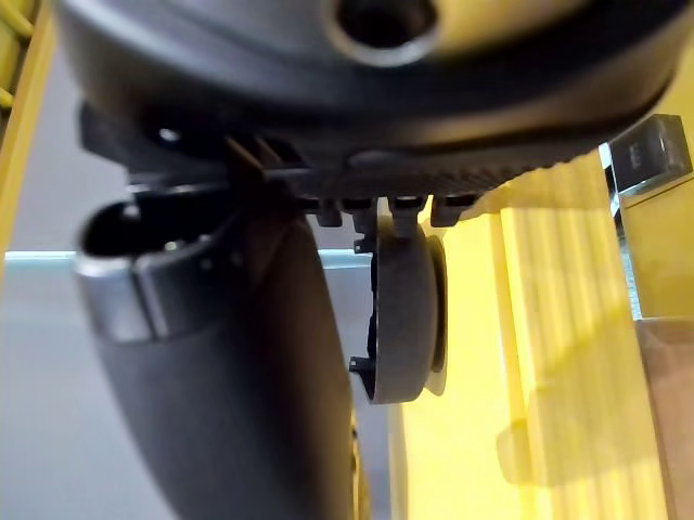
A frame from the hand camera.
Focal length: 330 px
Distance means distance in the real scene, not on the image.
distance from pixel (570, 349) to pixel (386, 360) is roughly 8 cm
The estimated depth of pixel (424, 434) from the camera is 21 cm.
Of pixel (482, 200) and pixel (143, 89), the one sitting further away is pixel (482, 200).
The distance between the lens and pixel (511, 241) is 10 cm.
